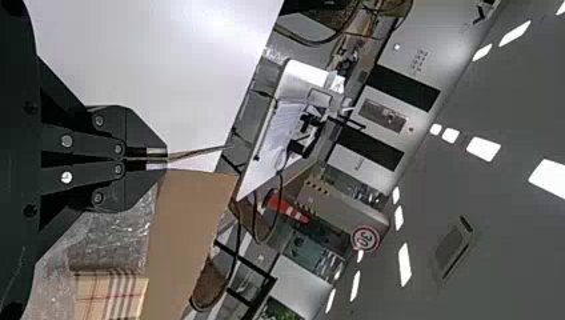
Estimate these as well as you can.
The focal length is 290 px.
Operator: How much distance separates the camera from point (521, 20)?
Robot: ~19.8 ft
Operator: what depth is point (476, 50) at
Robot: ~27.5 ft
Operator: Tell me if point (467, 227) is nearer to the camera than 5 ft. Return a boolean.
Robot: false
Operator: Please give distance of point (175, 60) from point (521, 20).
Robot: ~26.8 ft
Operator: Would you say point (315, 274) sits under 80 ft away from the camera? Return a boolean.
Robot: true
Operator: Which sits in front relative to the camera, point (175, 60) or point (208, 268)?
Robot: point (175, 60)
